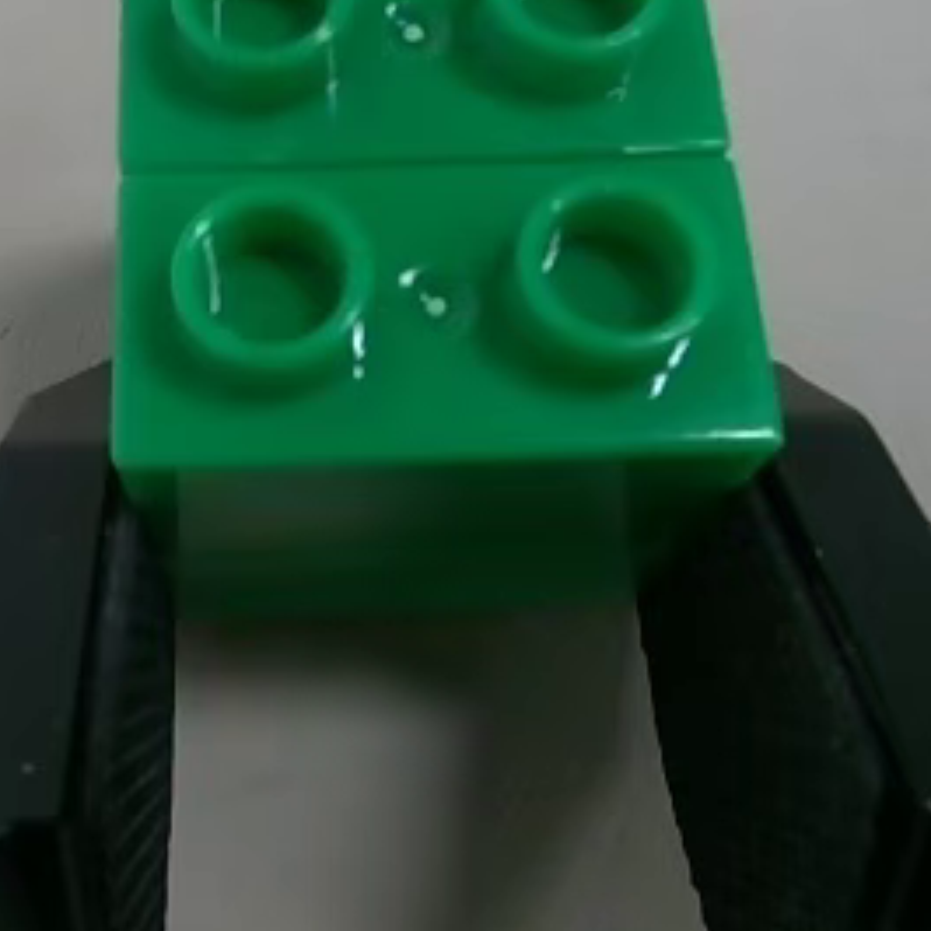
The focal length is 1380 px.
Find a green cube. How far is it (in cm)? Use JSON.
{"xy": [446, 344], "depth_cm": 7.4}
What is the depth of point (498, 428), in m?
0.072
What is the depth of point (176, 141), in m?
0.081
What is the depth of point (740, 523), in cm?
7.8
